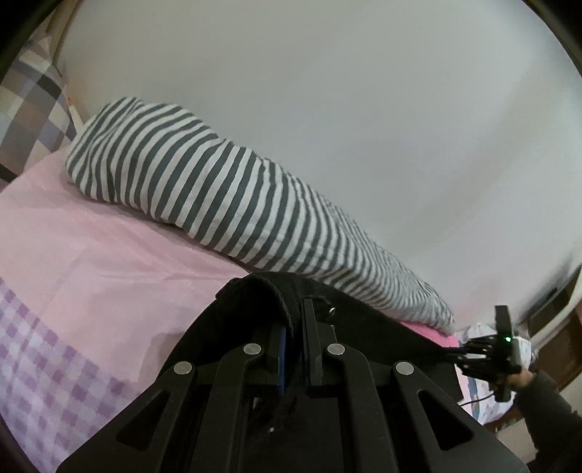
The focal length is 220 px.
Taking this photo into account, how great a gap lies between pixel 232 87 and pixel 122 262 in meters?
0.279

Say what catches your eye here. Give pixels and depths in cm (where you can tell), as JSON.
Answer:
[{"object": "checked pillow", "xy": [32, 95]}, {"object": "plain white wall", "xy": [327, 109], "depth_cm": 28.9}, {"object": "striped duvet", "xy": [218, 204], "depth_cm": 18.5}, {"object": "bed", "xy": [91, 247]}]

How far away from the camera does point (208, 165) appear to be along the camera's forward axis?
0.613 ft

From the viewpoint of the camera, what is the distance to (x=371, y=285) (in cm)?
28.6

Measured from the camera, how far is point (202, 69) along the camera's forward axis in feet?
0.783

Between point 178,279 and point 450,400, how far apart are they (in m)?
0.219

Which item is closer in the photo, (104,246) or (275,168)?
(104,246)

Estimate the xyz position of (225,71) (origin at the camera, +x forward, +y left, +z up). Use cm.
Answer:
(24.5, 9.8, 25.9)

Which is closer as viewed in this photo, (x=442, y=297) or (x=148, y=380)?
(x=148, y=380)

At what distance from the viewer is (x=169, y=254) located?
7.79 inches

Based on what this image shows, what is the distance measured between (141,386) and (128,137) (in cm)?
21.0

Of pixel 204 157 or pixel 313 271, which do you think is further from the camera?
pixel 313 271

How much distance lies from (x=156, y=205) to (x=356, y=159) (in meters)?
0.303

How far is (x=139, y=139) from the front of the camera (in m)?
0.148

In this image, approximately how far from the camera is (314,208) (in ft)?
0.889

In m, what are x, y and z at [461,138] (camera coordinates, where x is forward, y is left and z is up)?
(0.292, -0.318, 0.202)

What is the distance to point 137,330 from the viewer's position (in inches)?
5.72

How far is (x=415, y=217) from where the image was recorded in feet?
1.353
